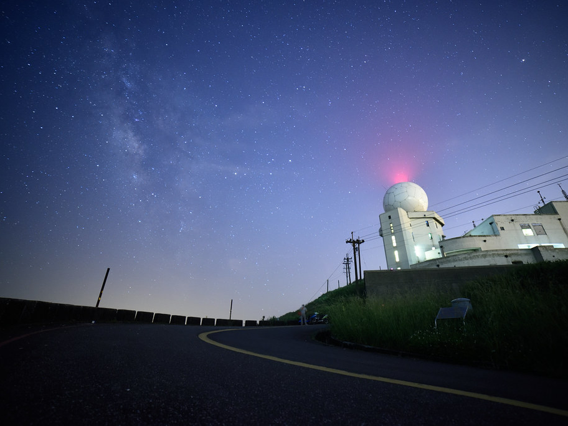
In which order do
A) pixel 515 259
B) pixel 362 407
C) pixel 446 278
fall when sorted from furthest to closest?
pixel 515 259 > pixel 446 278 > pixel 362 407

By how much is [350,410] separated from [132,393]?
182 centimetres

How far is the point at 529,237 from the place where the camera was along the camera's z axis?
106 ft

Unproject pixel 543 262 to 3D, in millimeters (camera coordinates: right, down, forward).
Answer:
(14769, 2837, 13934)

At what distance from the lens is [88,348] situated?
3.94 m

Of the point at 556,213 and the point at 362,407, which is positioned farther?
the point at 556,213

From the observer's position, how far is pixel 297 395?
93.0 inches

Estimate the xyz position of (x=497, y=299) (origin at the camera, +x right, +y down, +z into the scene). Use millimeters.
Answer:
(6310, 2551, 7240)

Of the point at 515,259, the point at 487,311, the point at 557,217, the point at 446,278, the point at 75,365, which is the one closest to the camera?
the point at 75,365

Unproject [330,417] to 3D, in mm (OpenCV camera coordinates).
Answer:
(351, 1538, 1867)

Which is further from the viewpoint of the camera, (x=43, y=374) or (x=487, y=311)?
(x=487, y=311)

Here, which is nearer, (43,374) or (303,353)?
(43,374)

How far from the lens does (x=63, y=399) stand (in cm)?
186

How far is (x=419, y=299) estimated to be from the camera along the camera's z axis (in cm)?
944

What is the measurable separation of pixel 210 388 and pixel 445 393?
2.39m

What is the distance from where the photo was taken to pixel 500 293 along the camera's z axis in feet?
25.1

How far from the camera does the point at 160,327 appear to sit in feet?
31.7

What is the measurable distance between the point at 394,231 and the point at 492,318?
36.3m

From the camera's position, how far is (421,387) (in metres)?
2.79

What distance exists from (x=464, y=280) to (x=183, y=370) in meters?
17.0

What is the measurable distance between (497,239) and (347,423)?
41.2 m

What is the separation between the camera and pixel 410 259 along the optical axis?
3756cm

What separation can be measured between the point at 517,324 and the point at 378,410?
5700 millimetres
